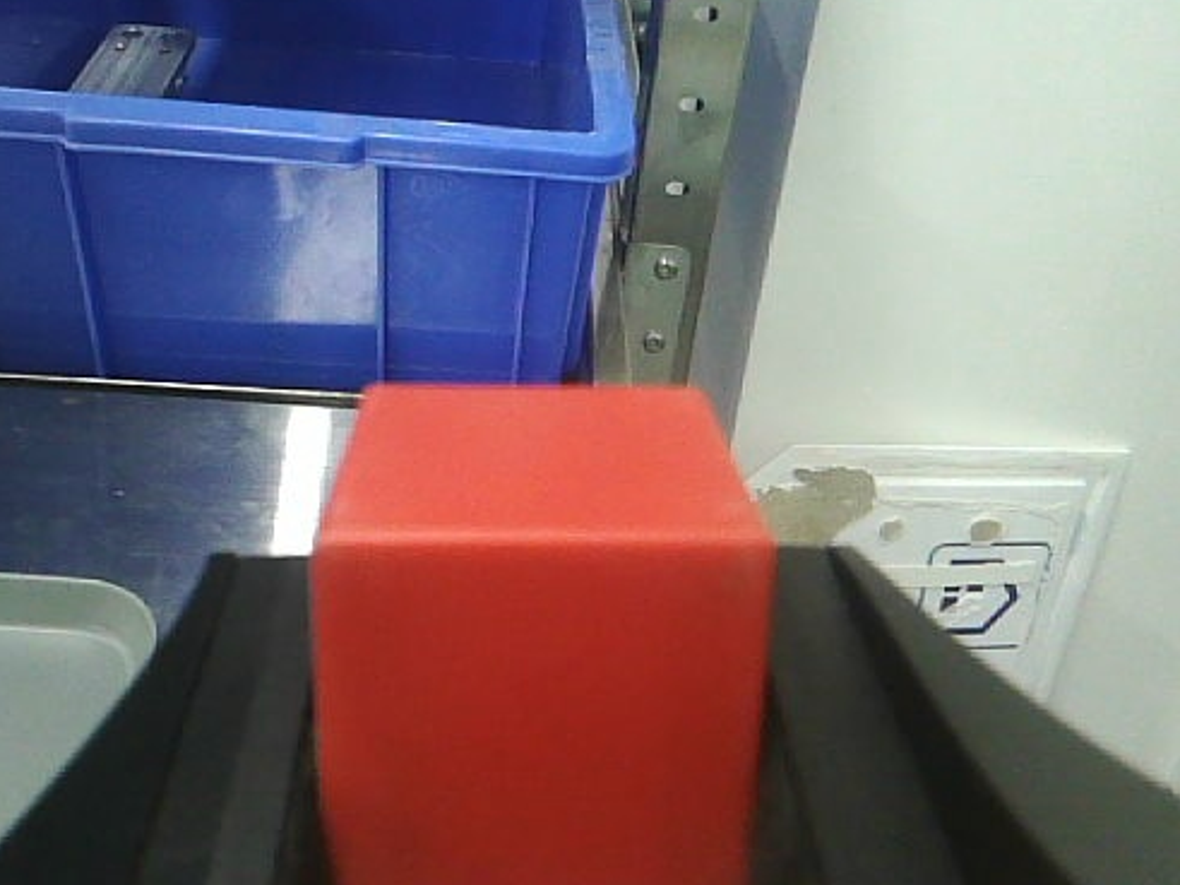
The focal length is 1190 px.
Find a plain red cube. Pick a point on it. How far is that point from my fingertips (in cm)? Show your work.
Where the fingertips would meet: at (526, 603), depth ≈ 12.0 cm
Plain red cube: at (541, 575), depth ≈ 7.9 cm
Ahead = object depth − fingertip depth = 7.9 − 12.0 = -4.1 cm
Right of the fingertips ≈ 0.1 cm
Down from the fingertips ≈ -1.2 cm
Total distance = √(ahead² + right² + down²) = √((-4.1)² + 0.1² + (-1.2)²) = 4.3 cm
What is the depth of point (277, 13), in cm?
93.6
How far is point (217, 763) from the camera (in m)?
0.079
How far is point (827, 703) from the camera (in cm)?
8.4
